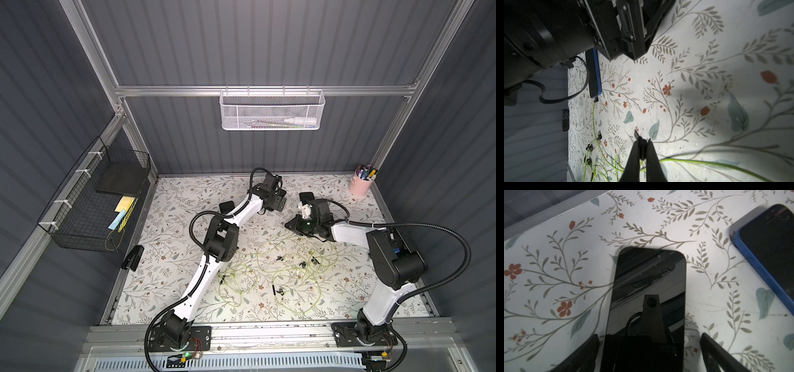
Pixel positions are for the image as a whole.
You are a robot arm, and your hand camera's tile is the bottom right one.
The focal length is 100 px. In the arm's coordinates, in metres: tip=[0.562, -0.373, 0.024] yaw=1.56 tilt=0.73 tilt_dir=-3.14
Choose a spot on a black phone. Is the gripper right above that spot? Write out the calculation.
Black phone: pixel (649, 278)
Where the gripper would land: (649, 338)
Gap right in the picture ≈ 0.000 m
Gap up in the picture ≈ 0.055 m
Picture right, in the arm's axes = (cos(yaw), sin(yaw)) = (cos(1.56), sin(1.56)) = (0.011, 1.000)
Picture up, in the arm's axes = (-sin(yaw), cos(yaw)) = (-1.000, 0.011)
Move = gap right × picture right + gap up × picture up = 0.000 × (0.011, 1.000) + 0.055 × (-1.000, 0.011) = (-0.055, 0.001) m
New position = tip + move = (0.562, -0.373) + (-0.055, 0.001) = (0.507, -0.372) m
Distance to move = √((-0.055)² + 0.001²) = 0.055 m
Lined up (within 0.02 m)? 0.055 ≥ 0.02, so no
